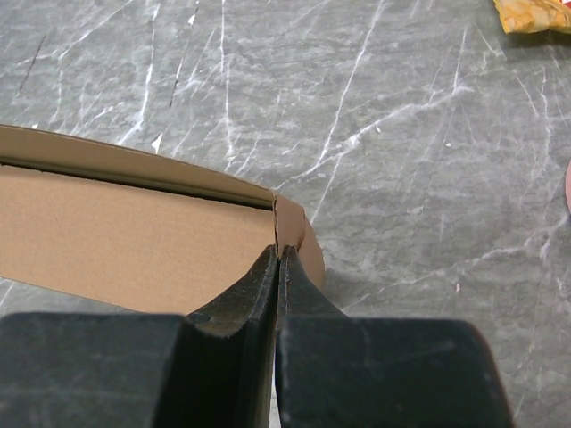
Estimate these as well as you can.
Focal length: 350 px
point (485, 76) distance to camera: 15.8 in
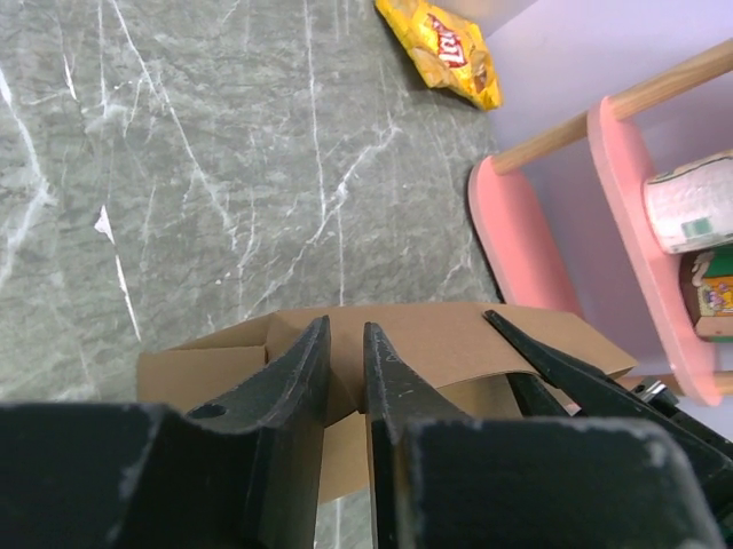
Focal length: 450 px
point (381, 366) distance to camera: 4.0 in
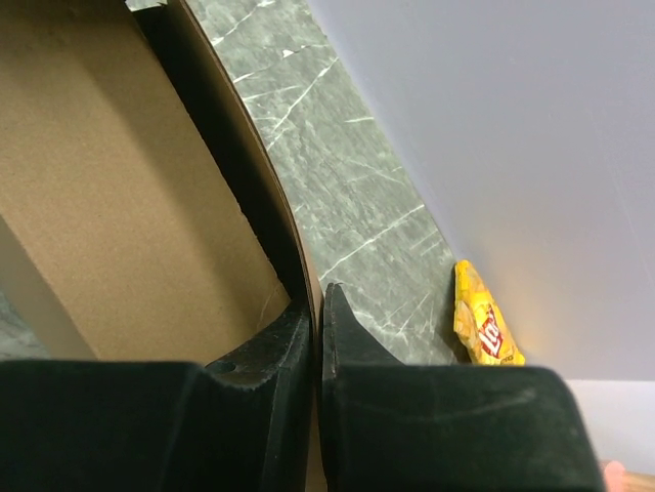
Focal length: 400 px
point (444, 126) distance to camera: 21.4 in
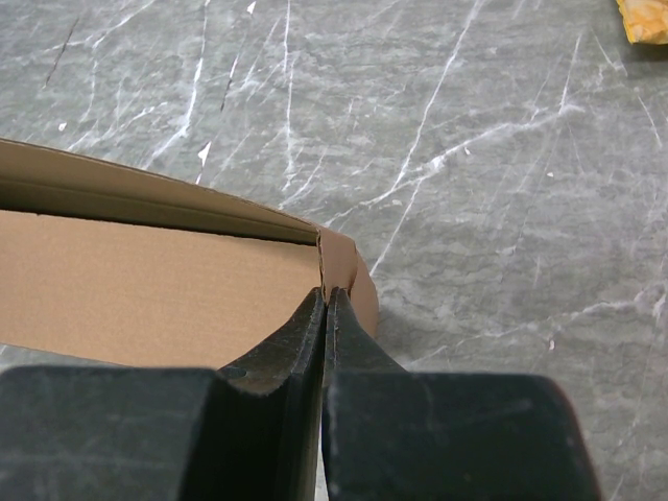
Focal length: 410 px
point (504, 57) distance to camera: 16.4 in
